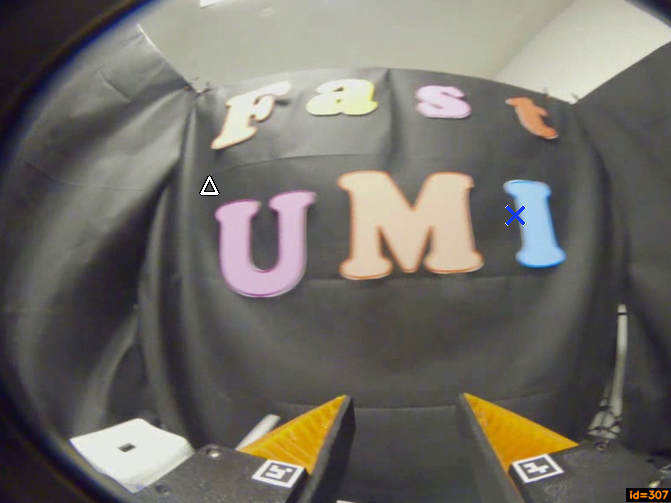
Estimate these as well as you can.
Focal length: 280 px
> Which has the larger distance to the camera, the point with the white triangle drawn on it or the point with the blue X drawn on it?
point with the white triangle drawn on it
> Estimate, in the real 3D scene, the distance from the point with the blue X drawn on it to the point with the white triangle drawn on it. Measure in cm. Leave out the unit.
91
